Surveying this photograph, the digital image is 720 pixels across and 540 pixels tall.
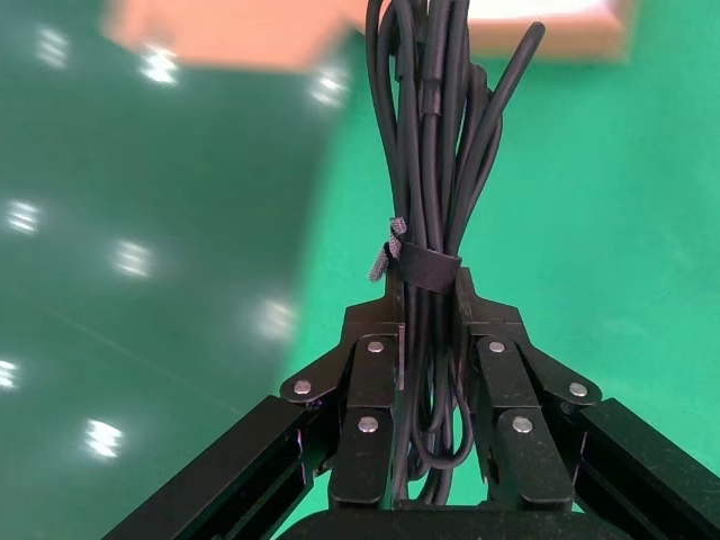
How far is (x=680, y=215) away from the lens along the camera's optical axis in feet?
0.937

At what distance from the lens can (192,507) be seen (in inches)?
3.10

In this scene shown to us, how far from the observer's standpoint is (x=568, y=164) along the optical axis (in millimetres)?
316

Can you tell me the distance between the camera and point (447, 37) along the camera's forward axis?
0.138m

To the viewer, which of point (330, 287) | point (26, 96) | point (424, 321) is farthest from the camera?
point (26, 96)

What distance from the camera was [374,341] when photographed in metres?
0.126

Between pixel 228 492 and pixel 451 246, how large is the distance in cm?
9.6

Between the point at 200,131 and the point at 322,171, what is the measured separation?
138mm

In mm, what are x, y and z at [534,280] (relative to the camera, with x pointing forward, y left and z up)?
(330, -121, -7)

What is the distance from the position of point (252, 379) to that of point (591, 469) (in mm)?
399

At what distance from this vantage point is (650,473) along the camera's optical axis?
81mm

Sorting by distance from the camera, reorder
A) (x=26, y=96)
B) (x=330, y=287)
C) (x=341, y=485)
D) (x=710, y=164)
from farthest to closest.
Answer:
(x=26, y=96)
(x=330, y=287)
(x=710, y=164)
(x=341, y=485)

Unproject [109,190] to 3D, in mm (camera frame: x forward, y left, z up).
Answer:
(515, 251, 80)

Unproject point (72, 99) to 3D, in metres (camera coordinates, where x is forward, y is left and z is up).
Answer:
(0.522, 0.290, 0.173)

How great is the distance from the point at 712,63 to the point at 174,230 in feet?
1.478

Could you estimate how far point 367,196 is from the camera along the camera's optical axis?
15.34 inches

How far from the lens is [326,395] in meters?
0.109

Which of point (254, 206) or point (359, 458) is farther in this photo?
point (254, 206)

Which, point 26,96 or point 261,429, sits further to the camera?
point 26,96

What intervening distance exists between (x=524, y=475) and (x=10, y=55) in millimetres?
664

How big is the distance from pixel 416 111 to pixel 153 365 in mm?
450

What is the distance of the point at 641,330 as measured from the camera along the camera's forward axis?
0.980 ft
